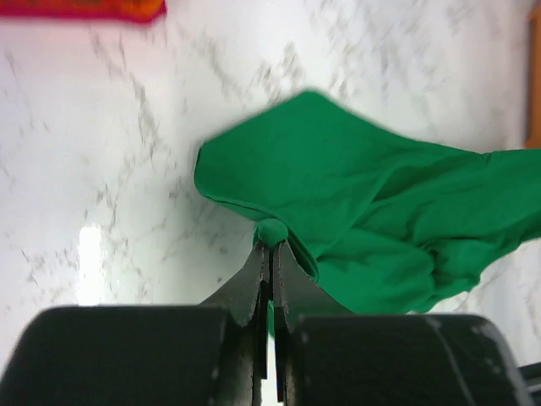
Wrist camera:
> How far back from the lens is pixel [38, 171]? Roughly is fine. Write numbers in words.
thirty-two centimetres
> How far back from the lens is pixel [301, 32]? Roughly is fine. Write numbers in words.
forty-four centimetres
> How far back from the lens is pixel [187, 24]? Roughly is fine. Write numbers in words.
thirty-eight centimetres
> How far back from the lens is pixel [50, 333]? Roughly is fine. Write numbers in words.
three centimetres
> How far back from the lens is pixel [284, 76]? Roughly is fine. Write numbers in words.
forty-three centimetres
